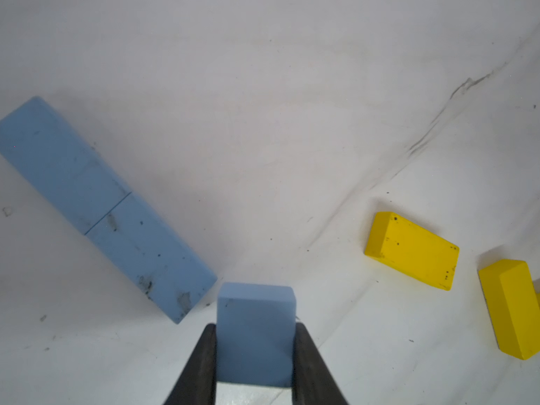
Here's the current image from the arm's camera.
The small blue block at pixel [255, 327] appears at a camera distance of 80 mm.
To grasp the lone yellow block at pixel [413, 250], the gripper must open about 32 mm.
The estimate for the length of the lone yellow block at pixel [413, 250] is 62 mm.
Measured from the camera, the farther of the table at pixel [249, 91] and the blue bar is the table.
